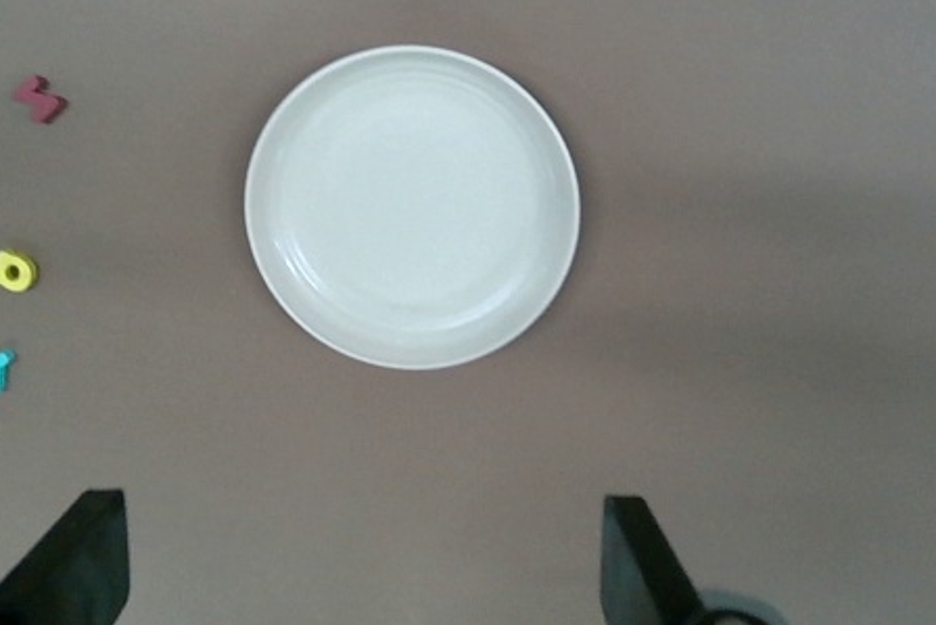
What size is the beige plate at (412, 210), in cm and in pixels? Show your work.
Real size ≈ 20.0 cm
Opposite edges: (243, 207), (579, 207)
Size in pixels = 579 − 243 = 336 px
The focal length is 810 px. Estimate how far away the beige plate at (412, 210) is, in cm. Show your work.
Distance = focal length × real size ÷ size in pixels = 810 × 20.0 ÷ 336 = 48.2 cm
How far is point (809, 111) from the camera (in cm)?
47.3
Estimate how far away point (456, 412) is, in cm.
54.1
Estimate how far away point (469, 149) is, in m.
0.49
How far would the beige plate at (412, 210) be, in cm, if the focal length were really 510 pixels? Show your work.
Distance = focal length × real size ÷ size in pixels = 510 × 20.0 ÷ 336 = 30.4 cm
